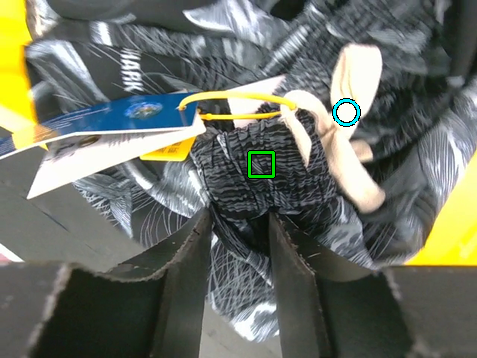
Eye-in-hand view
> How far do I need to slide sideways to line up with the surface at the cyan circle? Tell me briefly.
Looks like 43 millimetres right.
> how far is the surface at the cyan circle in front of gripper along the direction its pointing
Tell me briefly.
13 millimetres.
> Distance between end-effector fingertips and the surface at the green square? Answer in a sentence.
It's 40 millimetres.
